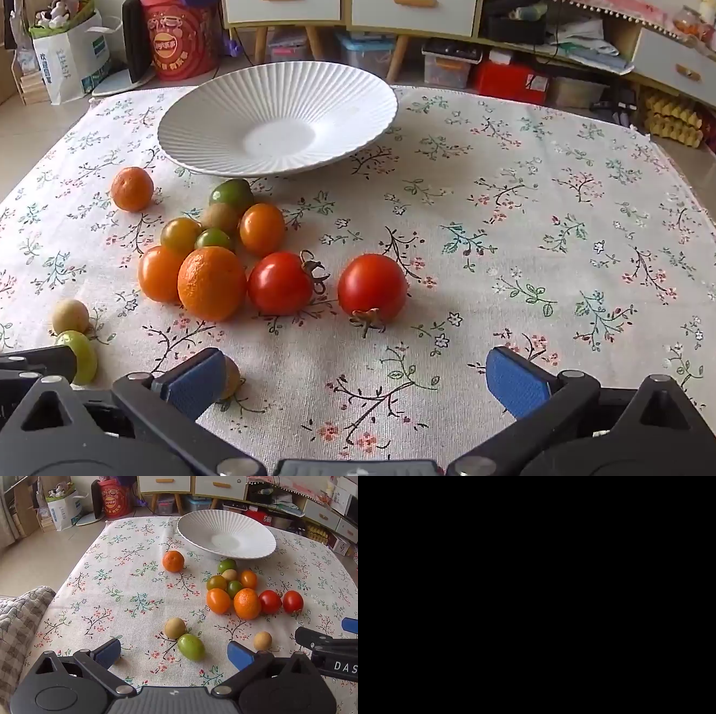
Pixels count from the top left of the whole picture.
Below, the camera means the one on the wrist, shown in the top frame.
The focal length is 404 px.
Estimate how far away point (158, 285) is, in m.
0.221
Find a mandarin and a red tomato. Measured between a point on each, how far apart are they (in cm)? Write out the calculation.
Mandarin: pixel (212, 282), depth: about 20.4 cm
Red tomato: pixel (371, 287), depth: about 21.2 cm
Offset across the image: about 8.4 cm
Depth offset = 21.2 - 20.4 = 0.8 cm
Distance = sqrt(offset across the image^2 + depth offset^2) = sqrt(8.4^2 + 0.8^2) = 8.4 cm
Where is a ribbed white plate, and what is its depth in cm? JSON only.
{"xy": [218, 116], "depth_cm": 34.7}
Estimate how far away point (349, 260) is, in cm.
25.6
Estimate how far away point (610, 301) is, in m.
0.232
